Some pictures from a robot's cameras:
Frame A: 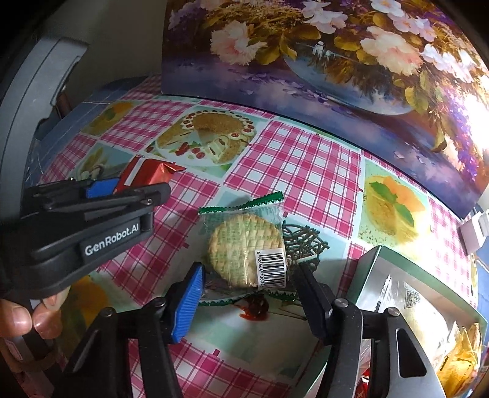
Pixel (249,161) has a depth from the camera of 18cm.
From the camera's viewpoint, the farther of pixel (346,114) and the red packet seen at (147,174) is pixel (346,114).
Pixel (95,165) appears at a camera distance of 19cm.
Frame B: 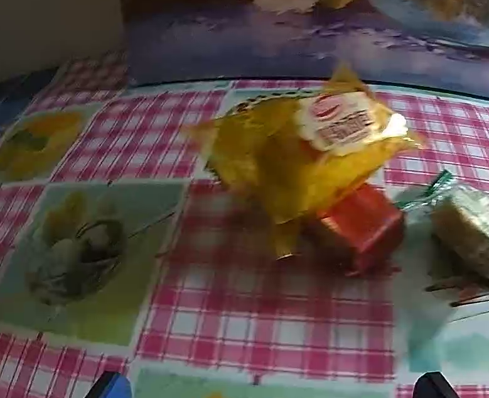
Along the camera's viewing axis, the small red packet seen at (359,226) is 18cm out.
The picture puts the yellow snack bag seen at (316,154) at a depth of 16cm.
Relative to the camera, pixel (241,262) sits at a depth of 20cm.
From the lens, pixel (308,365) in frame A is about 10cm away.
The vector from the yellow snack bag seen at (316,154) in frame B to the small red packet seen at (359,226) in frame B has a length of 4cm.
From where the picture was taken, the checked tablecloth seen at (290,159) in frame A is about 19cm away.
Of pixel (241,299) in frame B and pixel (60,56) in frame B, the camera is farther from pixel (60,56) in frame B.
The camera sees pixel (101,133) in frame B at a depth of 32cm.
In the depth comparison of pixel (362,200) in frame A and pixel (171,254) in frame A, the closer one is pixel (171,254) in frame A.
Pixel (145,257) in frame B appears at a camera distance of 22cm.
